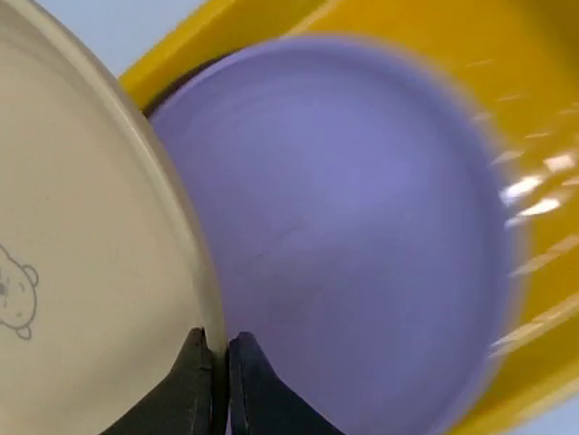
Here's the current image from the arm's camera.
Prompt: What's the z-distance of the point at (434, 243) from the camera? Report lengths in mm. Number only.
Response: 258

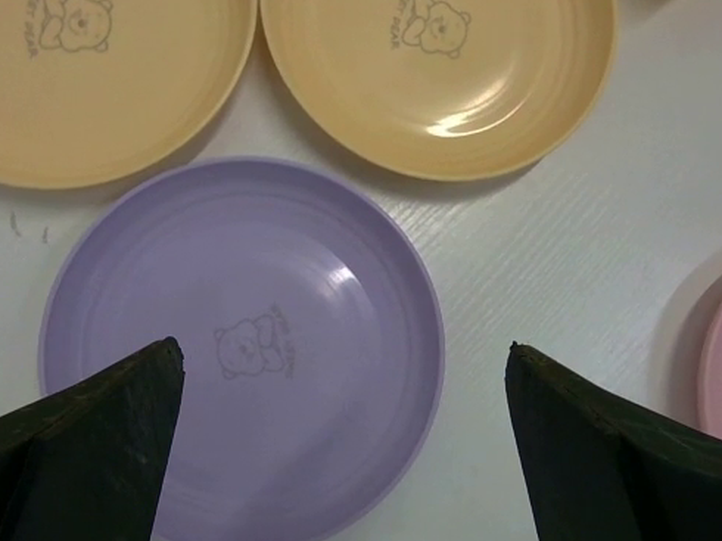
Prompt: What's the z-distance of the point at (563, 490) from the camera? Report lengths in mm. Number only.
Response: 105

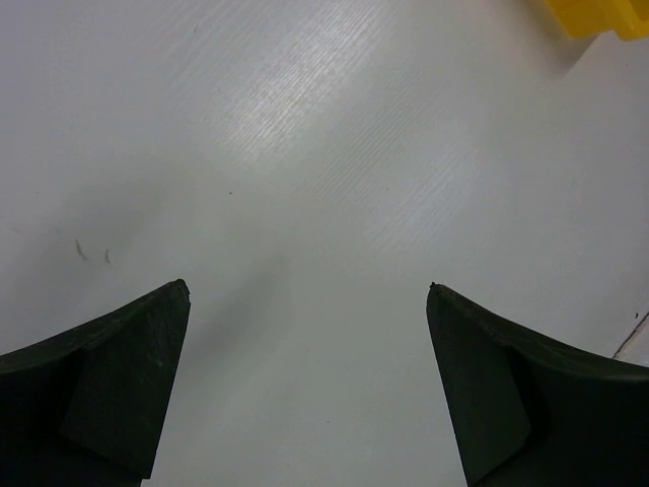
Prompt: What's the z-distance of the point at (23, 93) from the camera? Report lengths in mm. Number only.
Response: 237

